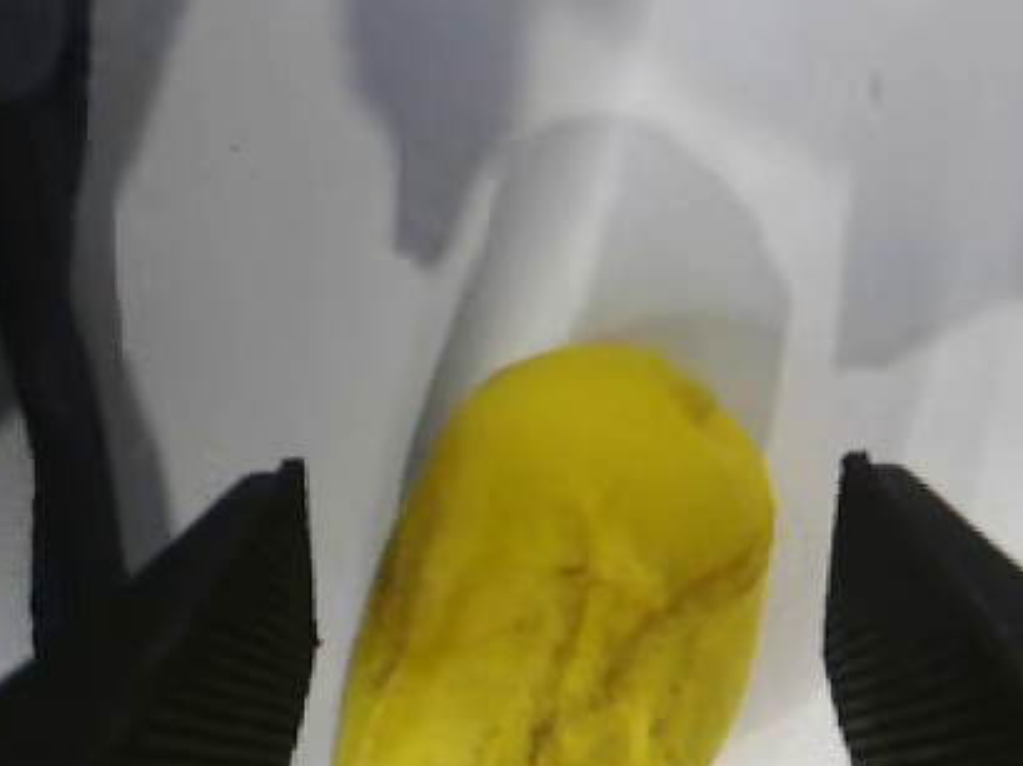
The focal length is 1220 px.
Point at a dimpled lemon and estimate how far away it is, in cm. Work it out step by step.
Location: (560, 632)
Opposite edges: (380, 576), (732, 717)
Span in pixels = √((732 - 380)² + (717 - 576)²) = 379 px
Actual span ≈ 4.1 cm
Distance = focal length · actual span / span in pixels = 1220 · 4.1 / 379 = 13.2 cm
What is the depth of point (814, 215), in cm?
15.2
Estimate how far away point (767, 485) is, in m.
0.139
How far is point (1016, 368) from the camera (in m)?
0.148
